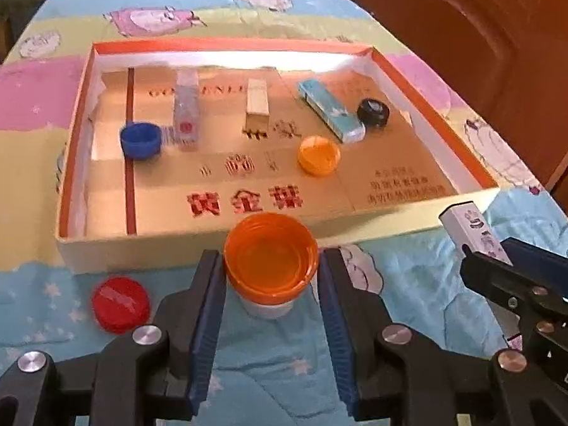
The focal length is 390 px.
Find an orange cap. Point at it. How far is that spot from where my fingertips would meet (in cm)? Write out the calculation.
Where the fingertips would meet: at (273, 261), depth: about 13.1 cm
Orange cap: at (271, 256), depth: about 12.0 cm
Ahead = object depth - fingertip depth = 12.0 - 13.1 = -1.1 cm
Right of the fingertips: about -0.1 cm
Down from the fingertips: about -0.4 cm
Straight-line distance = sqrt(ahead^2 + right^2 + down^2) = sqrt((-1.1)^2 + (-0.1)^2 + (-0.4)^2) = 1.2 cm
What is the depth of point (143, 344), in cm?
7.1
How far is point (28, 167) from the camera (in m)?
0.24
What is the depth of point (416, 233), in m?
0.26
